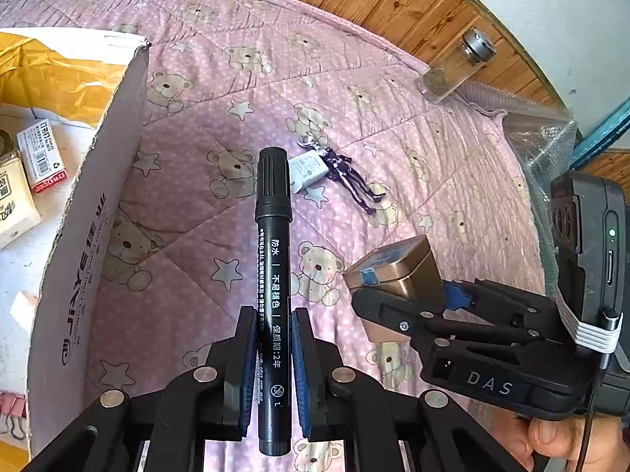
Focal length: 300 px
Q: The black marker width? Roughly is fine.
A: 13 millimeters
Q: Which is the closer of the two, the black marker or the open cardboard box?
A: the black marker
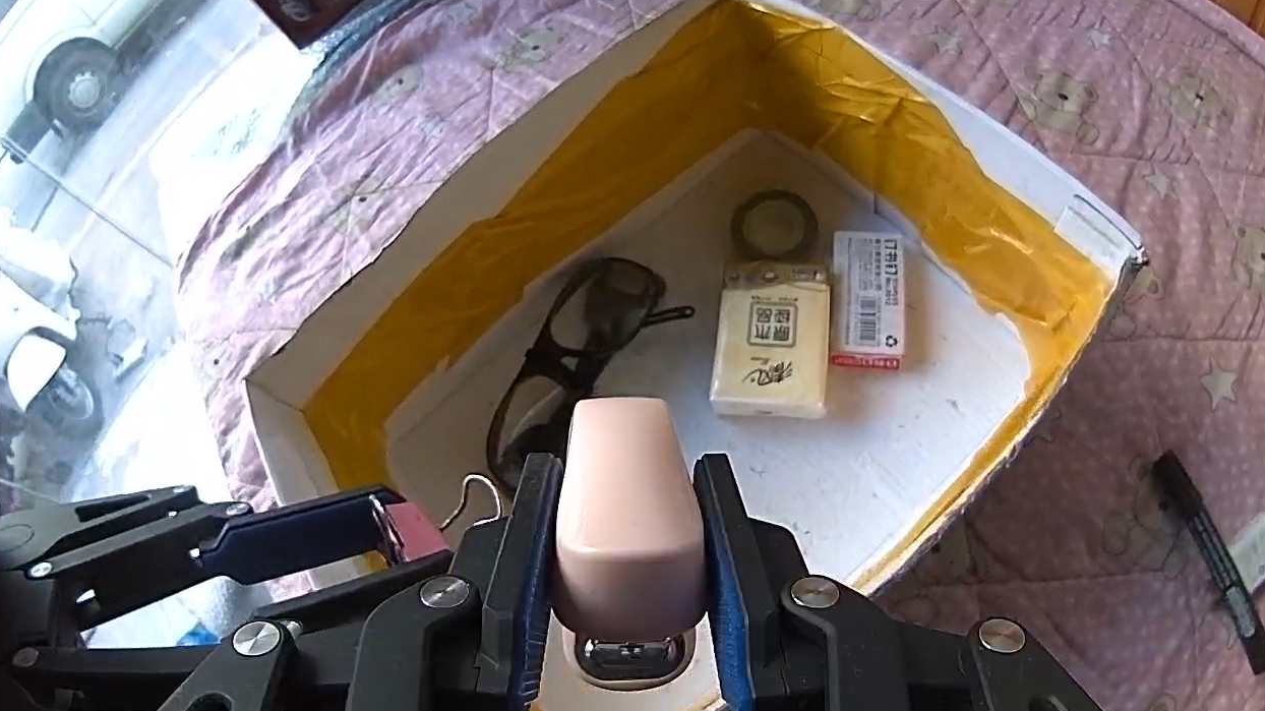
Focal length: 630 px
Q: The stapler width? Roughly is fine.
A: 23 millimeters
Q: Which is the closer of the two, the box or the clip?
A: the clip
